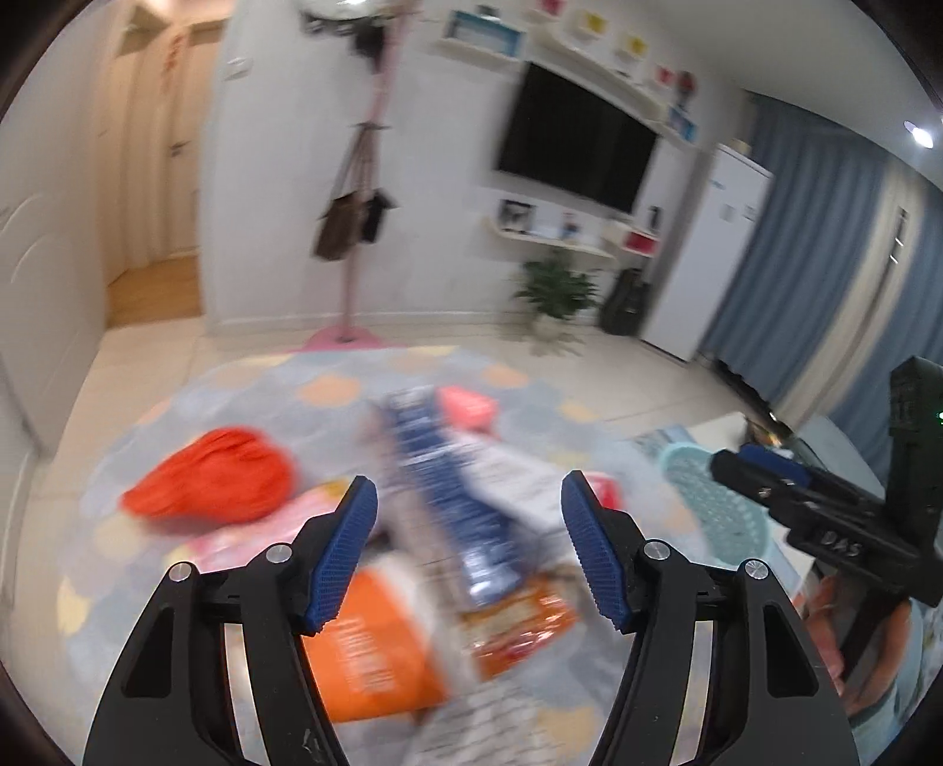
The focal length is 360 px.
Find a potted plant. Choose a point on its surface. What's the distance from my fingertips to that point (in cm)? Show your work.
Where the fingertips would meet: pixel (471, 484), depth ≈ 13.1 cm
Potted plant: pixel (558, 291), depth ≈ 192.7 cm
Forward = object depth - fingertip depth = 192.7 - 13.1 = 179.6 cm
Right of the fingertips ≈ 47.9 cm
Down from the fingertips ≈ -58.2 cm
Straight-line distance = √(forward² + right² + down²) = √(179.6² + 47.9² + (-58.2)²) = 194.8 cm
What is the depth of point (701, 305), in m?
2.220
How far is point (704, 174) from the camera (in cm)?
187.2
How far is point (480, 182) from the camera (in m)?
1.570
